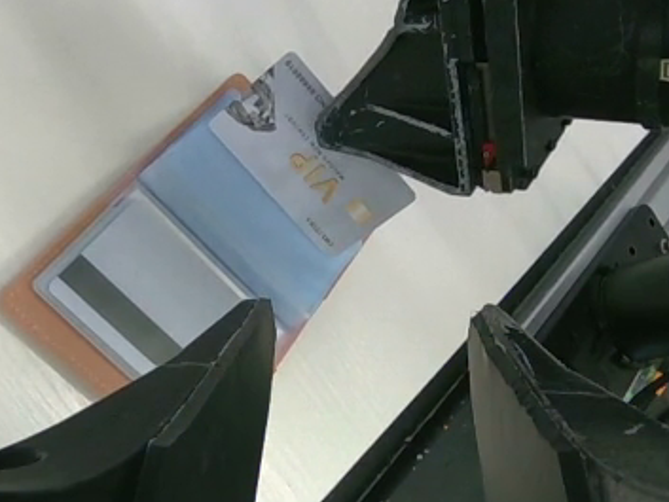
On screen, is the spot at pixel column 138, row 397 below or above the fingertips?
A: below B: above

A

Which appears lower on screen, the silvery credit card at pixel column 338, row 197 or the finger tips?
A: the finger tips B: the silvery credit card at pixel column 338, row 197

A

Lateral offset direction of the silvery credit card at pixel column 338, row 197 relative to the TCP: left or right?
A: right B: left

B

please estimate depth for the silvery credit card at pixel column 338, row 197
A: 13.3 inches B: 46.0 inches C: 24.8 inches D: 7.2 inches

A

